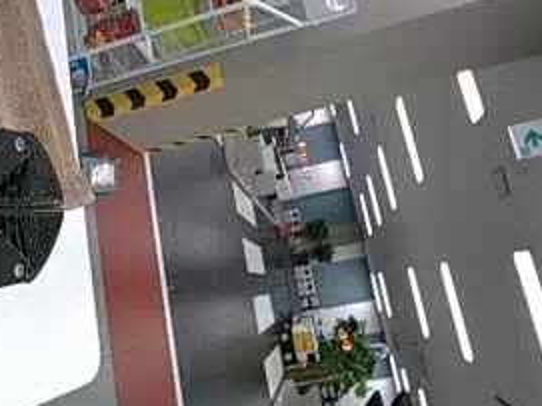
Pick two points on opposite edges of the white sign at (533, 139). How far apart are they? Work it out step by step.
Physical span: about 21.3 cm
Endpoints: (530, 123), (537, 156)
Span in pixels = sqrt((537 - 530)^2 + (156 - 123)^2) = 34 px
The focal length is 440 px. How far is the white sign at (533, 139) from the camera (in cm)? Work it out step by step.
Depth = focal length * physical span / span in pixels = 440 * 21.3 / 34 = 275.6 cm
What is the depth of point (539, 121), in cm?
267.0
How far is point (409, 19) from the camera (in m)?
2.060
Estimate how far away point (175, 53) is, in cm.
178.1
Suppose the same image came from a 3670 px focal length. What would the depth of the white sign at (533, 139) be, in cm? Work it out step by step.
Depth = focal length * physical span / span in pixels = 3670 * 21.3 / 34 = 2299.1 cm
